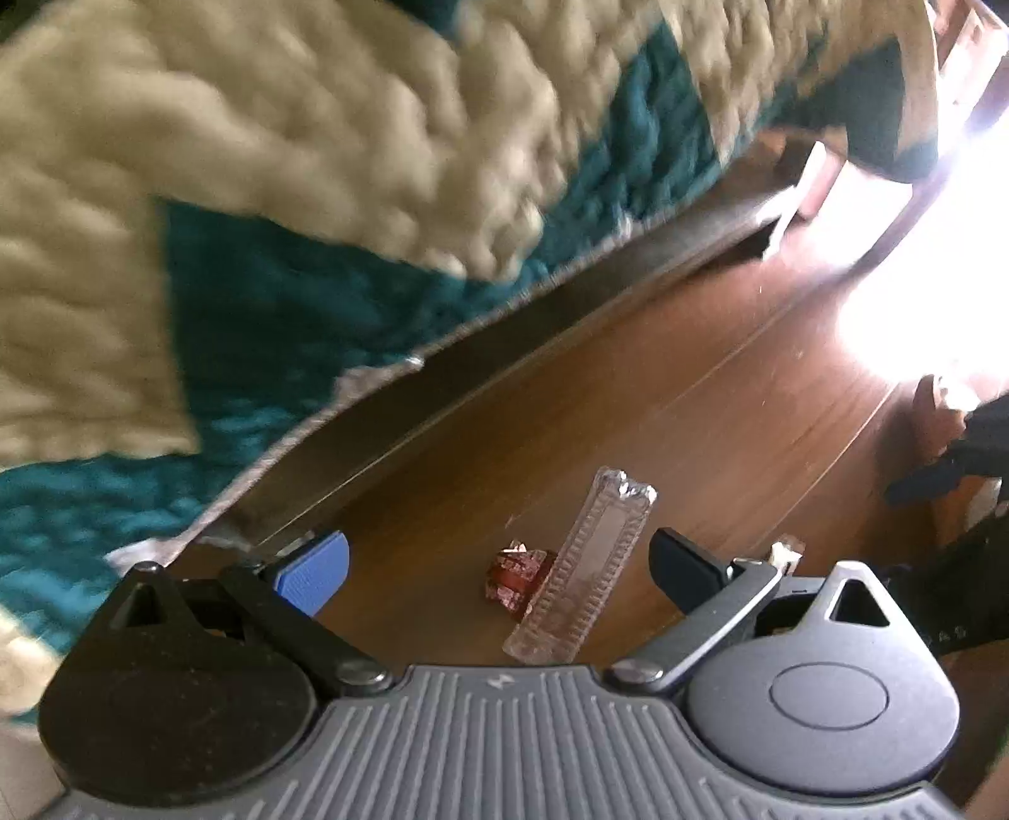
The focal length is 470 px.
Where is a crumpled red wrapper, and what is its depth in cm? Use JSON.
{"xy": [518, 571], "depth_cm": 33.7}
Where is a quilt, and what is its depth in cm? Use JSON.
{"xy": [328, 190], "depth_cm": 9.8}
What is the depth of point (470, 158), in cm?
11.5
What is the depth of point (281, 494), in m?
0.283
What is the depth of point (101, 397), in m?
0.103
